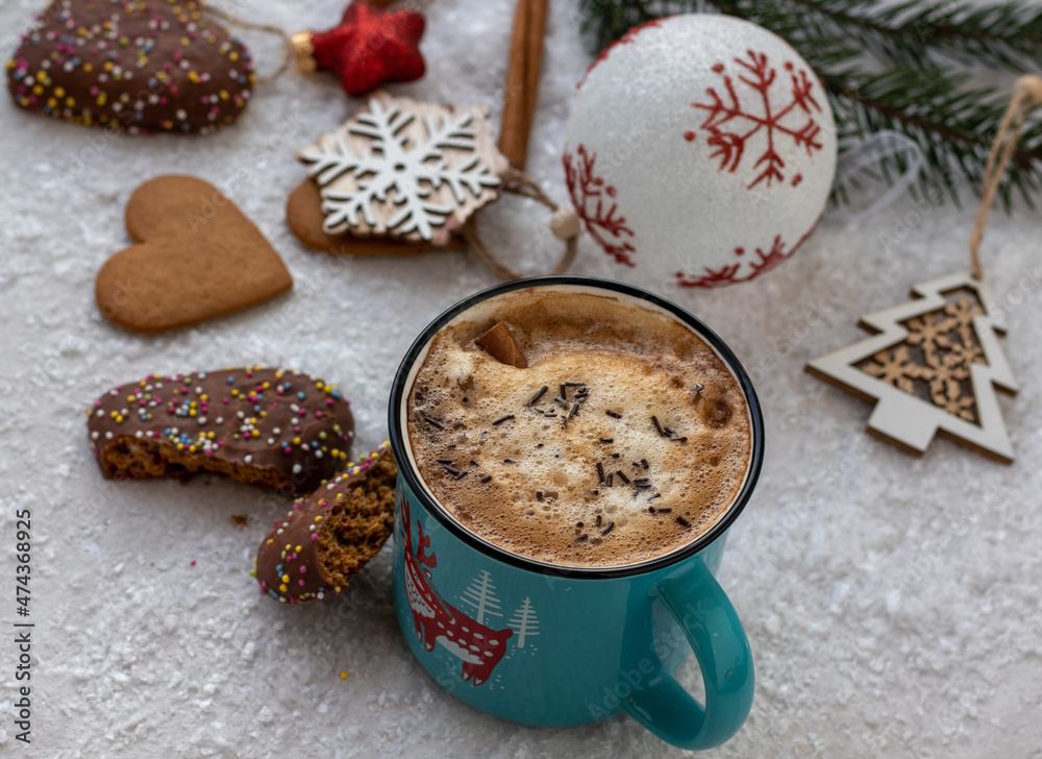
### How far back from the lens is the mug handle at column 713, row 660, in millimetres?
325

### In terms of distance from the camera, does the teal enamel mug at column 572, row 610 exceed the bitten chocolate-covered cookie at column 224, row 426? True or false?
False

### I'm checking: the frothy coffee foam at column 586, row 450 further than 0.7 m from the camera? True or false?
False

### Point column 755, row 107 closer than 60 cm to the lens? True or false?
True

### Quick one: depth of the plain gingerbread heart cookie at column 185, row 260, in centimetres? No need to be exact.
45

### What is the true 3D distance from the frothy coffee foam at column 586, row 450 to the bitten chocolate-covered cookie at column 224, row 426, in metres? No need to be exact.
0.11

